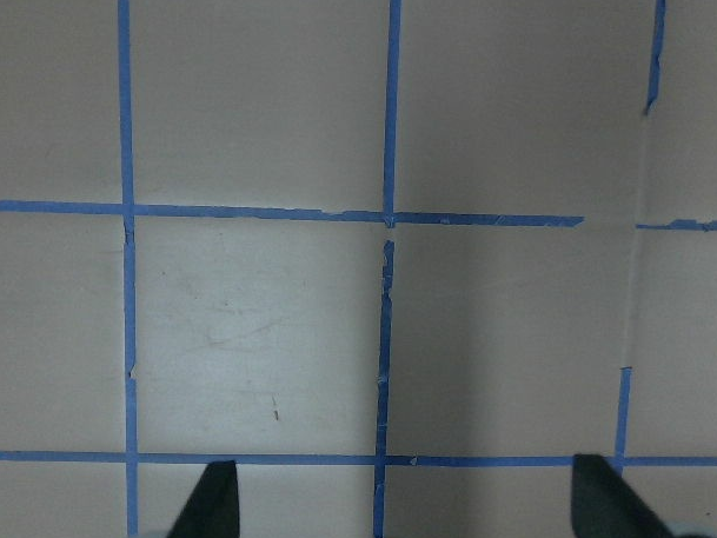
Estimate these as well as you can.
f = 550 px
distance from camera to point (x=499, y=245)? In cm, please. Format: JSON Answer: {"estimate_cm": 51.8}
Point (x=314, y=150) — depth? In cm, please. Format: JSON Answer: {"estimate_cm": 50.1}
Distance of point (x=196, y=198) from camera < 37 cm? Format: JSON Answer: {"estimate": false}
distance camera point (x=164, y=55)
In cm, please. Format: JSON Answer: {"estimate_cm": 48.6}
Need depth of point (x=364, y=177) from the camera. In cm, please. Format: JSON Answer: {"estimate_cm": 50.5}
If you stretched a string from point (x=314, y=150) straight to point (x=103, y=460), how long would it be? In cm, please. Format: JSON Answer: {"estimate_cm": 36.0}
Point (x=62, y=211) — depth? In cm, please. Format: JSON Answer: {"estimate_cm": 49.7}
